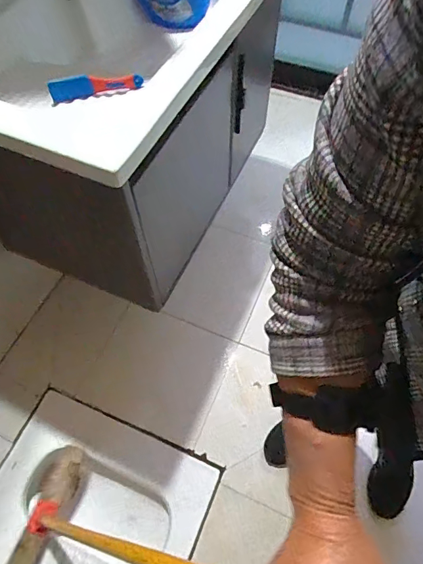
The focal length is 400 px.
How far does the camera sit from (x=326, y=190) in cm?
25.7

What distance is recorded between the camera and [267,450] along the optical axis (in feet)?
3.849

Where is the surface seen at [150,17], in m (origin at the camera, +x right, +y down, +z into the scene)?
(-0.132, -0.571, 0.861)

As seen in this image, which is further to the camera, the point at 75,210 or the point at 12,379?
the point at 12,379

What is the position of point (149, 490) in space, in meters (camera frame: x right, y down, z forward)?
(-0.179, 0.601, 1.157)

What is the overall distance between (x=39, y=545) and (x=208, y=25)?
4.117 ft

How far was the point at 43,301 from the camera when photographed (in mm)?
1268

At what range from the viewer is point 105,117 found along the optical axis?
2.454 ft

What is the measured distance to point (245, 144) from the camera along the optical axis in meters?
1.251

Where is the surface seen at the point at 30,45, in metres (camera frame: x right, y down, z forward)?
(-0.349, -0.456, 0.771)

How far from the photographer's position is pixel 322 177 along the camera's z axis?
256mm

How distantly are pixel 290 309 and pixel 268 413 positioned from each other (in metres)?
0.958

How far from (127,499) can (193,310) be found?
66.3cm

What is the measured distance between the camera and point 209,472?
115.5 centimetres

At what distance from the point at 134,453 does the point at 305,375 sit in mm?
984

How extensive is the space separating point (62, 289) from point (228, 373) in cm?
59.2

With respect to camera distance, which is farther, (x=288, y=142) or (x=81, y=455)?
(x=288, y=142)

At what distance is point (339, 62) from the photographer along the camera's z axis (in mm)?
1354

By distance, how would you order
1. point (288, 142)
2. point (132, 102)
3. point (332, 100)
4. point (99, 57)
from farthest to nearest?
point (288, 142)
point (99, 57)
point (132, 102)
point (332, 100)

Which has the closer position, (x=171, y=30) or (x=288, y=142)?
(x=171, y=30)

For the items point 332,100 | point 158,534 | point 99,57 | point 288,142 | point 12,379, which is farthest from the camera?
point 288,142

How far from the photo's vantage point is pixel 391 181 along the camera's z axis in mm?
221

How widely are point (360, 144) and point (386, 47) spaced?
0.050m
